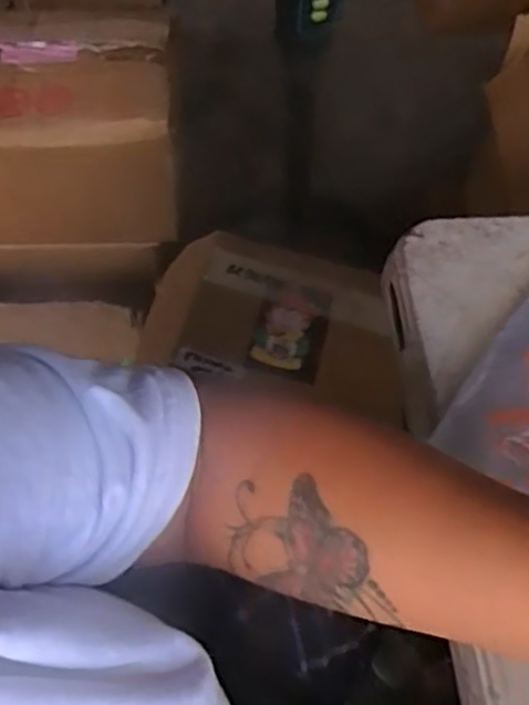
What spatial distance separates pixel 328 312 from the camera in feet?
2.88

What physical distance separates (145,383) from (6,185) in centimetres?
81.3

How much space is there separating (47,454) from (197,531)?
9.1cm

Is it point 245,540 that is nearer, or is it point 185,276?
point 245,540

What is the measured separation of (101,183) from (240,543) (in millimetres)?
825

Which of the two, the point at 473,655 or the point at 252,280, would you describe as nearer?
the point at 473,655

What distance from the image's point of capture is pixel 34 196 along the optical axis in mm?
1066

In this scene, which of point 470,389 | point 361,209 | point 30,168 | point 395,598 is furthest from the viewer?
point 361,209

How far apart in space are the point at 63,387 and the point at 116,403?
2.3 centimetres

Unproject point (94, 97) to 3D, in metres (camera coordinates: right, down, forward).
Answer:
(-0.218, -0.327, 0.955)

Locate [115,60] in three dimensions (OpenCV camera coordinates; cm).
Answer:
(-20.0, -39.3, 100.0)

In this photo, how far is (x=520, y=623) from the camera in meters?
0.28

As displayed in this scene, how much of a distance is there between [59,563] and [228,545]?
77 millimetres

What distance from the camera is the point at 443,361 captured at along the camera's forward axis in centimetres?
46.2

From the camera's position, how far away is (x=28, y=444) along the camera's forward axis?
275 mm

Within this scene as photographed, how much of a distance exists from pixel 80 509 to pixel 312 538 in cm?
9.4

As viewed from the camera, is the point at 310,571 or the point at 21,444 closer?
the point at 21,444

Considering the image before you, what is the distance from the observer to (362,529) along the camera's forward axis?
1.004 feet

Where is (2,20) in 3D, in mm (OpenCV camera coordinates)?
(-372, -472, 1044)

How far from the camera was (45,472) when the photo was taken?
10.91 inches

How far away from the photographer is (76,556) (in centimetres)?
29.5

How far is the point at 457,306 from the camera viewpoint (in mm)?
486

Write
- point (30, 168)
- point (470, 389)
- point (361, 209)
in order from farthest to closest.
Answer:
point (361, 209) → point (30, 168) → point (470, 389)
